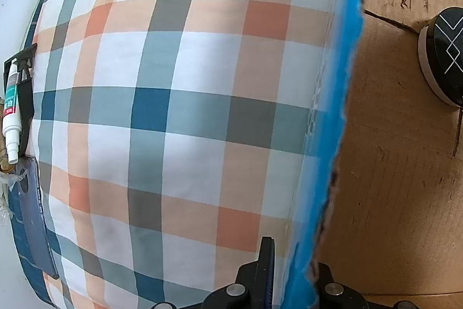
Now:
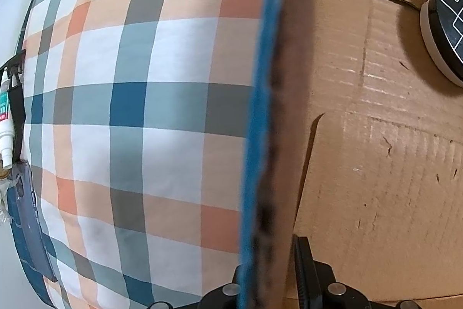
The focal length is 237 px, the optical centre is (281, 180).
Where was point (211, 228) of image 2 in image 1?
[227, 227]
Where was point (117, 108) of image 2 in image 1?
[139, 112]
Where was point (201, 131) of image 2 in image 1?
[223, 139]
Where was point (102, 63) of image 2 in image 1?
[124, 67]
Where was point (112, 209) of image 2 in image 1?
[128, 208]
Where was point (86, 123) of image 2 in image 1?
[105, 124]
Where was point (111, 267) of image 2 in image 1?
[122, 264]
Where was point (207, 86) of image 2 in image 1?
[230, 99]
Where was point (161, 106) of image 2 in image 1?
[184, 113]
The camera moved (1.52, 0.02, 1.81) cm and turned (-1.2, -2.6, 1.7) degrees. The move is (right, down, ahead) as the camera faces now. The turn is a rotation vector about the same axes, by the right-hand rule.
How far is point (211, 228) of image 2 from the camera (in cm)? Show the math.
Match in image 1: (227, 227)
Lens distortion: small
With the camera's turn undone = (227, 227) rotated by (1.2, 2.6, -1.7) degrees = (240, 223)
Disparity in x = 240 - 211 = 29 px
Pixels from centre = 240 - 281 = -41 px
Depth = (focal length × move right - pixels from centre × move ahead) / disparity = (237 × 1.52 - (-41) × 1.81) / 29 = (360.24 - (-74.21)) / 29 = 434.45 / 29 = 15.0 cm
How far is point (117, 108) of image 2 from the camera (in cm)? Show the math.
Match in image 1: (139, 112)
Lens distortion: too large to triangulate
Depth ≈ 12.6 cm
